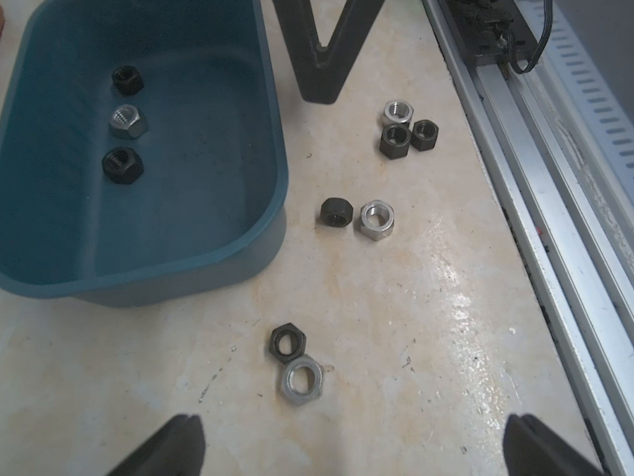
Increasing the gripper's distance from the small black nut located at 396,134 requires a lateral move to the left.
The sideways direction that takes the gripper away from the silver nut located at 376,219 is left.
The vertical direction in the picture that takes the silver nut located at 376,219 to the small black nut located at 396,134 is up.
